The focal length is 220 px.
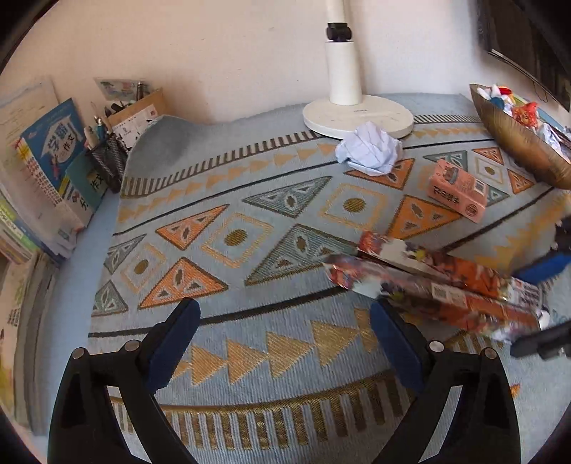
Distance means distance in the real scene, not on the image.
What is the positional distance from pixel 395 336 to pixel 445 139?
28.2 centimetres

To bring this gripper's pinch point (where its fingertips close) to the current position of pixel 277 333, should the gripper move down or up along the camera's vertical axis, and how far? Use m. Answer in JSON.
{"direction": "down", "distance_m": 0.022}

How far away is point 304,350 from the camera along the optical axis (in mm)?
113

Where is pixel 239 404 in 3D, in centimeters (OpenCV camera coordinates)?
(-2.5, 9.6, 9.8)

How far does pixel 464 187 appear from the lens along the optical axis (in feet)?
0.44

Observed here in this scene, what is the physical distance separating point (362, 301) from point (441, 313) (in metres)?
0.05

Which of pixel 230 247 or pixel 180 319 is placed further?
pixel 230 247

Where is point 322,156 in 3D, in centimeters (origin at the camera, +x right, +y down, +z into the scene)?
(4.3, -8.8, 22.3)

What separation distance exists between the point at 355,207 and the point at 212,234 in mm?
123

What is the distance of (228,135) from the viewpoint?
0.30 meters

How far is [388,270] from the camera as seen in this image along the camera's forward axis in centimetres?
11.1

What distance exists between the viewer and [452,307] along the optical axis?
0.284 feet

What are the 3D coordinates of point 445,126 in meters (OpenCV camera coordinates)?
(0.250, -0.172, 0.235)

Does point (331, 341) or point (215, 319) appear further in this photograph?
point (215, 319)

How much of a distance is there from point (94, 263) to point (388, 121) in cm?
40.9

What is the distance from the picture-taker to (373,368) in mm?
98

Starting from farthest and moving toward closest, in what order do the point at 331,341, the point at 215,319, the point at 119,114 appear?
the point at 119,114
the point at 215,319
the point at 331,341

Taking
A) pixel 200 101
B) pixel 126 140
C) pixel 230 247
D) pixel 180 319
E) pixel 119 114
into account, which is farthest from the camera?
pixel 200 101

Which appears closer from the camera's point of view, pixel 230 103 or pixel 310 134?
pixel 310 134

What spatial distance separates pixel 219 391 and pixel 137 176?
28.3cm

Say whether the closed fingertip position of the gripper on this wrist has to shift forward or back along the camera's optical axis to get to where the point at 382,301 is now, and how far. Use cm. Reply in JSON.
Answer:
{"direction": "back", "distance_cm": 3.0}

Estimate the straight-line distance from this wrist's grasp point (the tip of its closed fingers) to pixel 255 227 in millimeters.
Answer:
68

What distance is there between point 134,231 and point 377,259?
0.25 m

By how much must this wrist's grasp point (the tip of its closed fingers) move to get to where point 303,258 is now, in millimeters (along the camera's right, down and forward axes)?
(15, -20, 20)

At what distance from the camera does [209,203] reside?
21.0 cm

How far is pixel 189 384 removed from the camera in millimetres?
108

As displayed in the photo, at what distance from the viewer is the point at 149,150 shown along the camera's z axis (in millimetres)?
246
